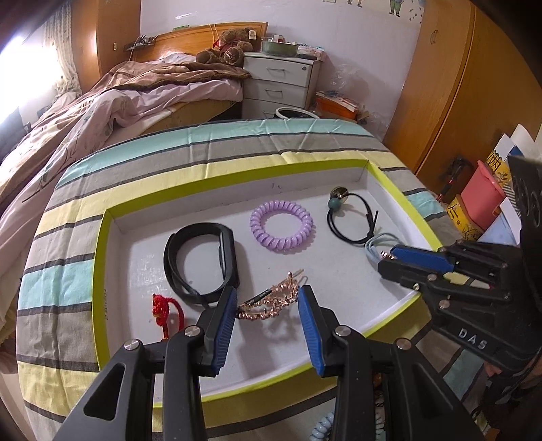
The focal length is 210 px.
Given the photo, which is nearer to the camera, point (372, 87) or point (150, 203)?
point (150, 203)

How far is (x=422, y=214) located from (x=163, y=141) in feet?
1.22

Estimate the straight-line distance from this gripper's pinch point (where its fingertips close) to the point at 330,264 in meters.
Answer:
0.06

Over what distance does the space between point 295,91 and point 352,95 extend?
1.790 feet

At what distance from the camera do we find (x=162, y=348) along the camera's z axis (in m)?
0.07

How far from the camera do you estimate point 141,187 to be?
199mm

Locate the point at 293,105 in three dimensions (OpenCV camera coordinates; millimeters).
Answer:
(144, -759, 1019)

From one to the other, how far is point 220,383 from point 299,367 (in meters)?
0.05

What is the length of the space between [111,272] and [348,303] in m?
0.18

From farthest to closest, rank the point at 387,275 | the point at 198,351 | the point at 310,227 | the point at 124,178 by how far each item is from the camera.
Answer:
the point at 124,178 → the point at 310,227 → the point at 387,275 → the point at 198,351

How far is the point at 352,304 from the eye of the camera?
0.14 m

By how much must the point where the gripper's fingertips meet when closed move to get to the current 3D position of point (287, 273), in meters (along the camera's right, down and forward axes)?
(0.014, -0.008, 0.023)

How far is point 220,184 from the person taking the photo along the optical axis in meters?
0.17

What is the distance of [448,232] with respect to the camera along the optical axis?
20.5 centimetres

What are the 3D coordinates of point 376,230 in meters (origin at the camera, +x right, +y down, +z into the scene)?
(0.108, -0.007, 0.190)

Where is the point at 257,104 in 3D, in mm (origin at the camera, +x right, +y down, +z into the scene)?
(-68, -796, 1066)

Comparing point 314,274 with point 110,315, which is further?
point 314,274

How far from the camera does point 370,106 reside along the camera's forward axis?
1175 mm

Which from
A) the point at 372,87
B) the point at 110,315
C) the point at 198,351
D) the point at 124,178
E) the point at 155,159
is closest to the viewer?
the point at 198,351

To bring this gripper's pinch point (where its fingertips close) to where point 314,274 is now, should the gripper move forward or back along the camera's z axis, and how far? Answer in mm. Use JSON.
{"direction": "forward", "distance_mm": 24}

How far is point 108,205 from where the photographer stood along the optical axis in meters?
0.18

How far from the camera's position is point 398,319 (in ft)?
0.46

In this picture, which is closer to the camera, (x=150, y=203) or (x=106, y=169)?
(x=150, y=203)

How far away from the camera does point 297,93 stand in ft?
3.12

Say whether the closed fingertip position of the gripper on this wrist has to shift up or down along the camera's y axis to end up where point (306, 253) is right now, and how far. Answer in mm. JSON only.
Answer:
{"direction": "up", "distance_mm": 22}

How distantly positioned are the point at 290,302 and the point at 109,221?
0.522ft

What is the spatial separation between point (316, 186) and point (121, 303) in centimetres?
21.3
